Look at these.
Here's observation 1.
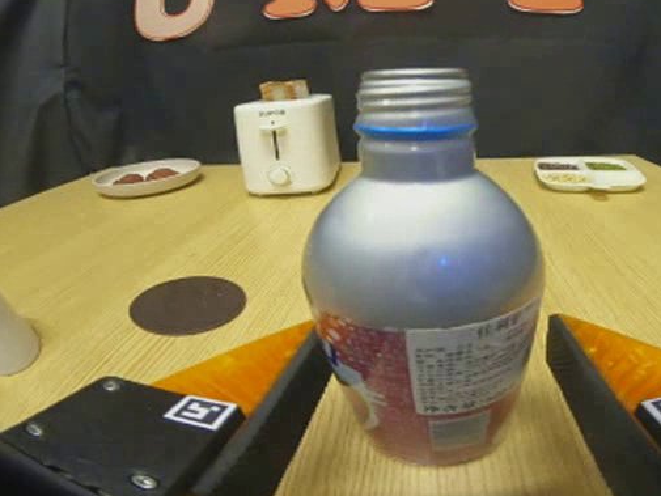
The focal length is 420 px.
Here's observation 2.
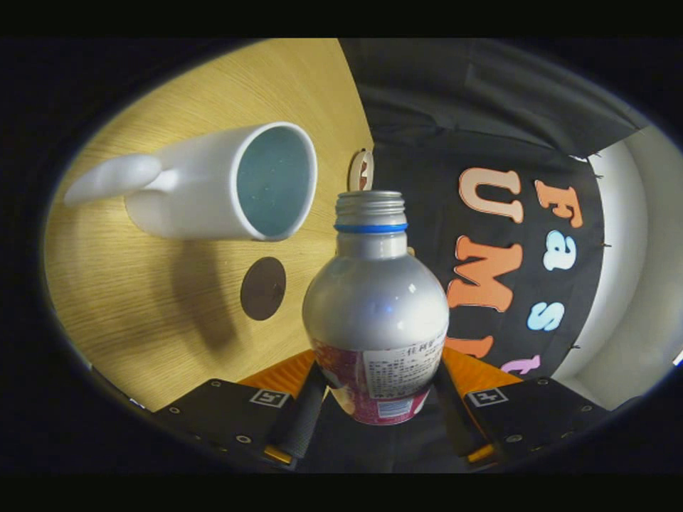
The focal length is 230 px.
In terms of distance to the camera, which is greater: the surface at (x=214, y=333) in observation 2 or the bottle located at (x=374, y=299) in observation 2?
surface at (x=214, y=333) in observation 2
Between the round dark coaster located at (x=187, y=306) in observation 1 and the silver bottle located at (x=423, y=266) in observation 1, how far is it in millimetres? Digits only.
288
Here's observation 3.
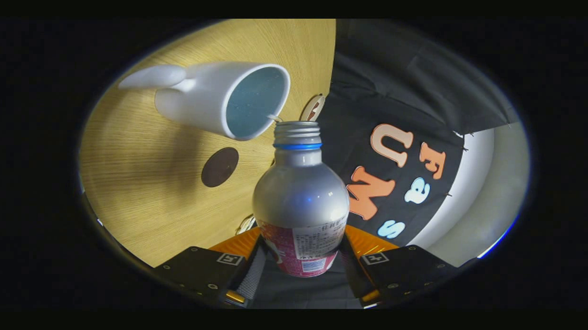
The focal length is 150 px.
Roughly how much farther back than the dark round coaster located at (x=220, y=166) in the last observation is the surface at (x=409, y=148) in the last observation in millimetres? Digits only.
478
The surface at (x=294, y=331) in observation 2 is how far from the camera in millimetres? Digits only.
412
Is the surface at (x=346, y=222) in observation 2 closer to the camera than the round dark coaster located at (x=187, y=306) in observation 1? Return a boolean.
true
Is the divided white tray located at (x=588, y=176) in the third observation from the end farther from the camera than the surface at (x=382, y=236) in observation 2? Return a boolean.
true
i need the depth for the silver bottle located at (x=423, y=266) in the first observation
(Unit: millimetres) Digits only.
99
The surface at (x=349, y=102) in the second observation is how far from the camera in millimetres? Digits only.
505
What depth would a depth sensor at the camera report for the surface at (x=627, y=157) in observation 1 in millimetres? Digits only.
627
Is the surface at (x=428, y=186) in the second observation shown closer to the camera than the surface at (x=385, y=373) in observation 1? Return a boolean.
false
